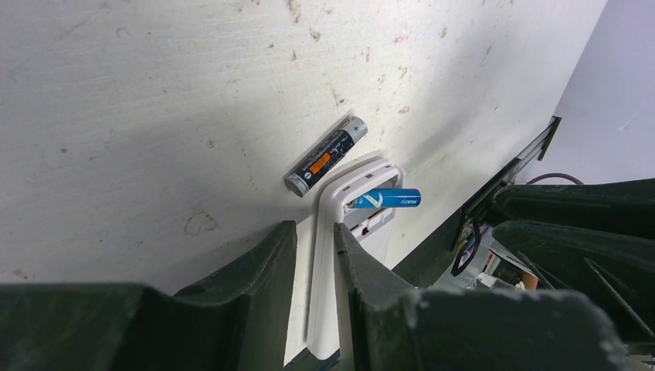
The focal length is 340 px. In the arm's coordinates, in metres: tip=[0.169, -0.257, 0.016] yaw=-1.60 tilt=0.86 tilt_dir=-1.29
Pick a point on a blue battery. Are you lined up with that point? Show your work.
Blue battery: at (381, 197)
Going straight down, the gripper lands at: (299, 217)
Error right in the picture ~ 0.039 m
Error up in the picture ~ -0.001 m
Picture right, in the arm's axes = (cos(yaw), sin(yaw)) = (cos(-1.60), sin(-1.60)) = (-0.029, -1.000)
Picture up, in the arm's axes = (-sin(yaw), cos(yaw)) = (1.000, -0.029)
Move = error right * picture right + error up * picture up = 0.039 * (-0.029, -1.000) + (-0.001) * (1.000, -0.029) = (-0.002, -0.039) m
Goal = tip + move = (0.169, -0.257) + (-0.002, -0.039) = (0.167, -0.296) m
Distance to move = sqrt((-0.002)**2 + (-0.039)**2) = 0.039 m
Lined up (within 0.02 m)? 0.039 >= 0.02, so no
